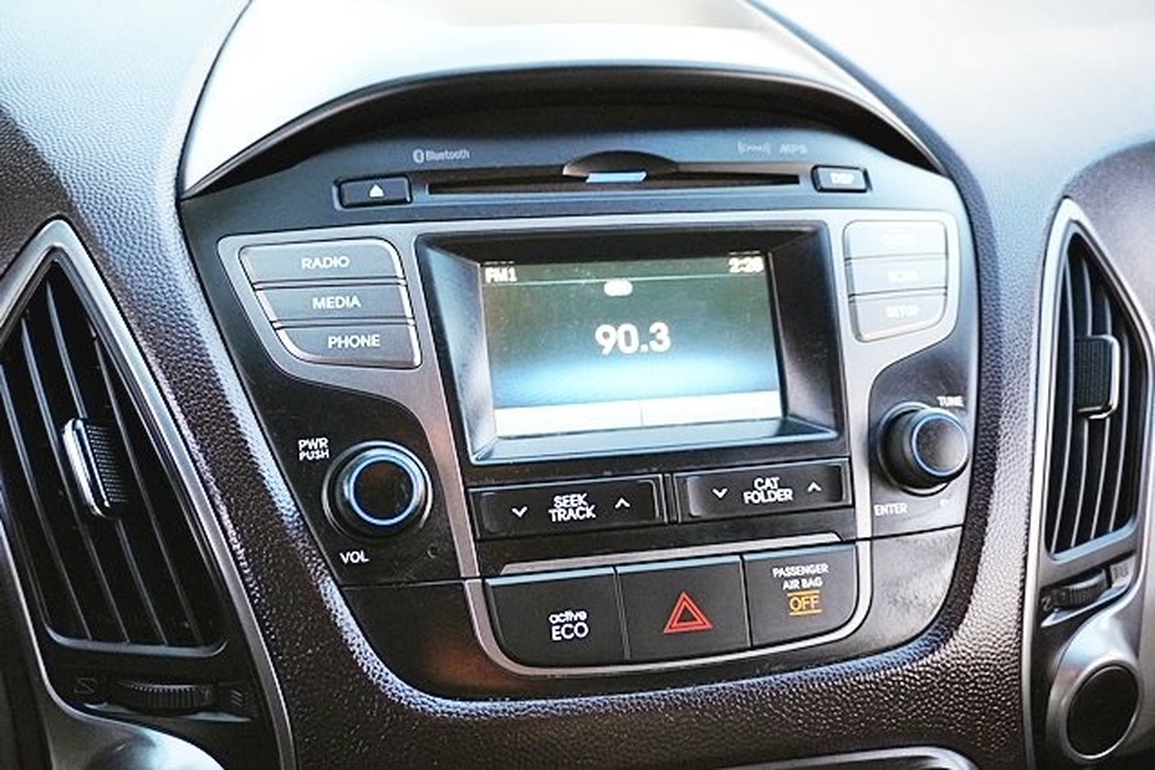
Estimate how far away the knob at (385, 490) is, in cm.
39.1
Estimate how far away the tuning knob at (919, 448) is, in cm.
43.7
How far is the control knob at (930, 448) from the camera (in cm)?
43.7
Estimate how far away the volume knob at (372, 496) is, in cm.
39.1
